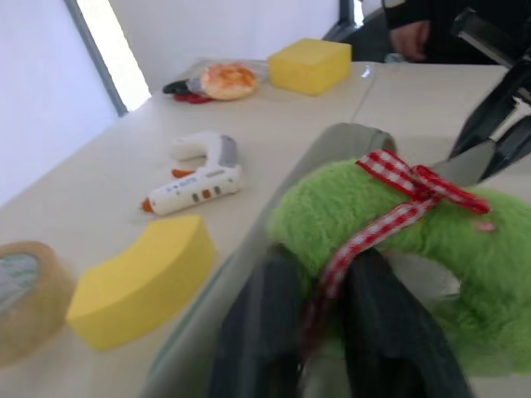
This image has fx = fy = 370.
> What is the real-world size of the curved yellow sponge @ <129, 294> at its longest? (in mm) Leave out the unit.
129
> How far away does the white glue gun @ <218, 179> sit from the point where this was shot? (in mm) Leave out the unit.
401
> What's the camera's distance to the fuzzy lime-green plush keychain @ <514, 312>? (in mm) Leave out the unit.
78
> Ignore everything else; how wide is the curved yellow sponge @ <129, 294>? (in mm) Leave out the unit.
67
